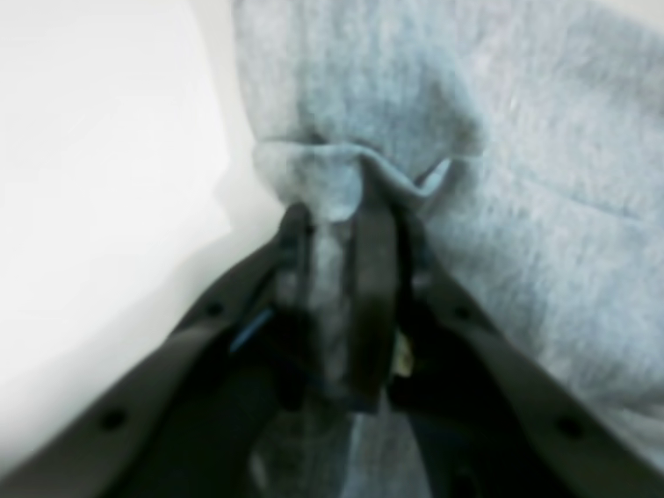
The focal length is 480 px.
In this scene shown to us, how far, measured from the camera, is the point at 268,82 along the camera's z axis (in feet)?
0.407

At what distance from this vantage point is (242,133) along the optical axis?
0.417ft

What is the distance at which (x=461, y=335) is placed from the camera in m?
0.078

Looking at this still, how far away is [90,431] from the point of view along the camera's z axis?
0.060m

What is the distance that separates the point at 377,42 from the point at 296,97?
0.028m

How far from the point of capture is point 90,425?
61 mm

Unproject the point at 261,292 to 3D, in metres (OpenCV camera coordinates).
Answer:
(-0.013, 0.008, 0.090)

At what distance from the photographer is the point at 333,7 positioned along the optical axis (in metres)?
0.128

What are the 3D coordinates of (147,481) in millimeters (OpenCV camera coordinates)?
(-21, 26, 54)

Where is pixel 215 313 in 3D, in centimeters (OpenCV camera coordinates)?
(-2.1, 1.2, 8.6)

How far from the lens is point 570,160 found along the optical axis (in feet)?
0.495

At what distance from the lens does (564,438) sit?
58mm

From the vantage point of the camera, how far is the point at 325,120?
4.82 inches
